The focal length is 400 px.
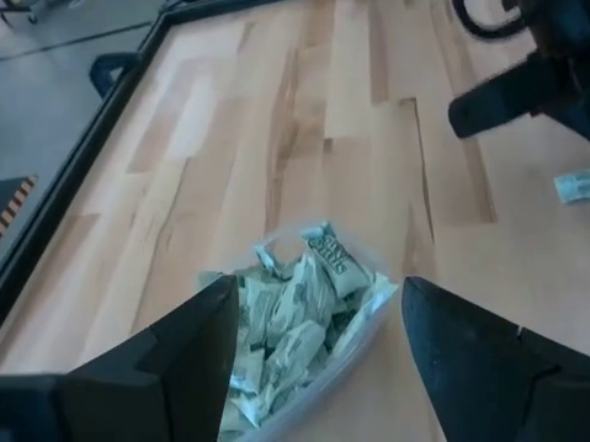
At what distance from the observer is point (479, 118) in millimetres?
234

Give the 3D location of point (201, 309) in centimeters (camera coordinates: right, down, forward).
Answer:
(-1.9, 1.8, 8.2)

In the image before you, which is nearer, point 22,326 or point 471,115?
point 471,115

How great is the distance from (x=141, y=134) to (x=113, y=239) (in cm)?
15.0

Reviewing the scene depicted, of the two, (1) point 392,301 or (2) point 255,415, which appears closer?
(2) point 255,415

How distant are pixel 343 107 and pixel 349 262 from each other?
0.701 feet

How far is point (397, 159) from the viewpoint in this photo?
1.114 ft

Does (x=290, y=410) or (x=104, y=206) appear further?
(x=104, y=206)

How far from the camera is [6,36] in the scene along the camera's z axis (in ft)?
10.522

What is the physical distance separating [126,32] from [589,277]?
325.9cm

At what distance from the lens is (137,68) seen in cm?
54.0

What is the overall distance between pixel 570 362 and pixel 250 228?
283mm

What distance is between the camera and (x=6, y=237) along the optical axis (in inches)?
73.36

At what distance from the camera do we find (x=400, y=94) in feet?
1.280

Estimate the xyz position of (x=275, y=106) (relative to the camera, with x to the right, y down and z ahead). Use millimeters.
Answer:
(-22, -123, 428)

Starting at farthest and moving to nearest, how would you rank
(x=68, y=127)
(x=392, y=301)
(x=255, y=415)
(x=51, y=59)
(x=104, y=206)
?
(x=51, y=59), (x=68, y=127), (x=104, y=206), (x=392, y=301), (x=255, y=415)

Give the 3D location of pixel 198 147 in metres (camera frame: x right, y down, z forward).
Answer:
(-0.101, -0.077, 0.417)

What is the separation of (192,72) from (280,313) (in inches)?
15.87

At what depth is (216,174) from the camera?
0.385m

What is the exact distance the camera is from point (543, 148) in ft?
1.013

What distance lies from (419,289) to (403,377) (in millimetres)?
159

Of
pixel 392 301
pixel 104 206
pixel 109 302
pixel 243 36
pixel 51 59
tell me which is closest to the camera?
pixel 392 301

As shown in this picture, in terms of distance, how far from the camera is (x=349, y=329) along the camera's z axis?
0.213 metres
